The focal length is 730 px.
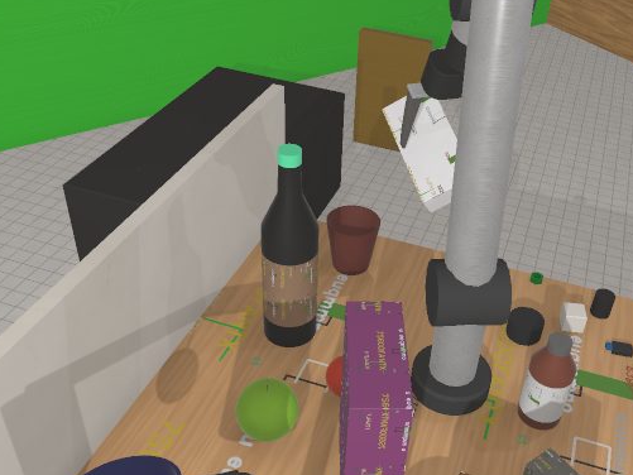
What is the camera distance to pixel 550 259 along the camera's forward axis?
244.9 centimetres

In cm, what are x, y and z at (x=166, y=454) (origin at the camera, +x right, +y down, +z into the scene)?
(-18.0, 26.2, 90.1)

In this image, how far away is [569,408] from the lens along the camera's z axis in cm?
95.8

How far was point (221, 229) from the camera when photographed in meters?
1.09

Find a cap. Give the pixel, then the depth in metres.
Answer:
(524, 326), 1.042 metres

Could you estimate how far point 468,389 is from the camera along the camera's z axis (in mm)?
938

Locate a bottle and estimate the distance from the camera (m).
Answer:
(547, 383), 0.879 m

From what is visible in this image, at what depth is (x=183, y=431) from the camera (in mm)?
928

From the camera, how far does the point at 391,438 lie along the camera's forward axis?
2.367 ft

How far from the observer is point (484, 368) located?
96.9cm

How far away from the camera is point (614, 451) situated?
2.958 ft
